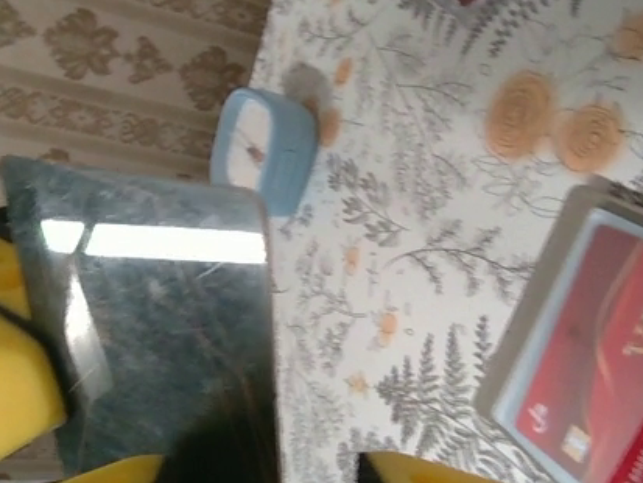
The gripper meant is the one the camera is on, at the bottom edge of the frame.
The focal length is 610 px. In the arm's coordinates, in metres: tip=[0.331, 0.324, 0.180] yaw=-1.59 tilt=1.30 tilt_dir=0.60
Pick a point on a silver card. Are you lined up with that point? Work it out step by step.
Silver card: pixel (154, 327)
Spot straight below the gripper: (267, 480)
Offset right in the picture ≈ 0.009 m, ignoring height (the point only appears left of the landing spot because of the viewpoint)
Offset up in the picture ≈ 0.019 m
Picture right, in the arm's axes = (cos(yaw), sin(yaw)) = (cos(-1.59), sin(-1.59)) = (-0.019, -1.000)
Picture up, in the arm's axes = (-sin(yaw), cos(yaw)) = (1.000, -0.019)
Move = offset right · picture right + offset up · picture up = 0.009 · (-0.019, -1.000) + 0.019 · (1.000, -0.019) = (0.019, -0.009) m
New position = tip + move = (0.331, 0.324) + (0.019, -0.009) = (0.350, 0.315) m
Distance to move = √(0.019² + (-0.009)²) = 0.021 m
Lined up (within 0.02 m)? 0.021 ≥ 0.02, so no
